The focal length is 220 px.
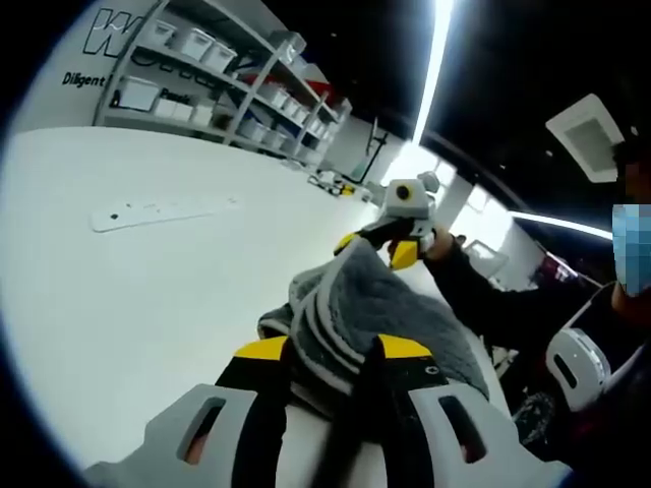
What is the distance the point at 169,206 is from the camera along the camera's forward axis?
0.744 feet

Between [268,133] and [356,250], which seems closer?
[356,250]

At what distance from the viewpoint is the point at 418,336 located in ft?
0.47

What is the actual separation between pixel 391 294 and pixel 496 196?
6.61 meters

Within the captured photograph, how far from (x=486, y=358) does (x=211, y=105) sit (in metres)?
2.81

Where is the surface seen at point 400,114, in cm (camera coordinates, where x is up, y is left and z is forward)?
(299.4, -163.1, 418.0)

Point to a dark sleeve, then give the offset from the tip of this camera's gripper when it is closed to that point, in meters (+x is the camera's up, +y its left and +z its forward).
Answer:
[477, 296], offset (-0.068, -0.334, 0.268)

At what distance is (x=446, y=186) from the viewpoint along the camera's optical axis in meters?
5.18

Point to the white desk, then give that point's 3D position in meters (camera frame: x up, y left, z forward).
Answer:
(152, 296), at (-0.040, 0.134, 0.118)

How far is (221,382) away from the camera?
65mm

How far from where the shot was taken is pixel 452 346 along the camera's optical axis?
0.430 ft

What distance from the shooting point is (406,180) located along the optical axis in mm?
309

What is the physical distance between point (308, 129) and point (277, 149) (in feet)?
2.98

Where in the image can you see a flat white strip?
(163, 212)

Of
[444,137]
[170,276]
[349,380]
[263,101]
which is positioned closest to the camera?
[349,380]

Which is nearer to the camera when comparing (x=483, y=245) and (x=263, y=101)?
(x=483, y=245)

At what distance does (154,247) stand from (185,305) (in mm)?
77

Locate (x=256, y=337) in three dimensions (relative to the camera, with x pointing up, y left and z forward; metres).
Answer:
(-0.073, 0.057, 0.150)

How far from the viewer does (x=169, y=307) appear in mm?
122

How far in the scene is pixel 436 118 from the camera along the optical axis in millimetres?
3512
